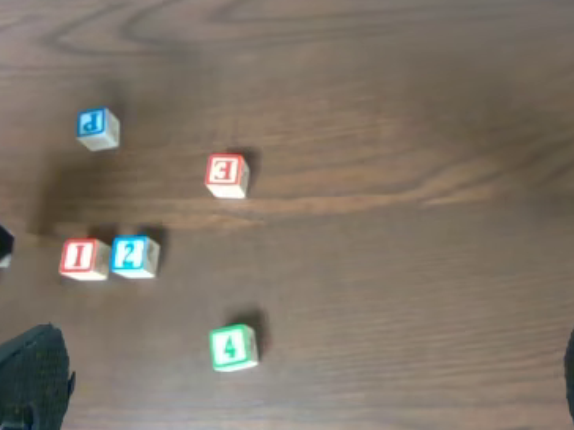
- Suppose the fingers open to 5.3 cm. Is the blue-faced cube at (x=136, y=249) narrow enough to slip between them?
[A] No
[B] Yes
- [B] Yes
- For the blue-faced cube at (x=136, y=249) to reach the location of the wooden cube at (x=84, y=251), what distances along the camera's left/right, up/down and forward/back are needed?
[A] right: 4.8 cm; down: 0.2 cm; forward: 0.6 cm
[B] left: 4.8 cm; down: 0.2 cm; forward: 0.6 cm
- [B] left: 4.8 cm; down: 0.2 cm; forward: 0.6 cm
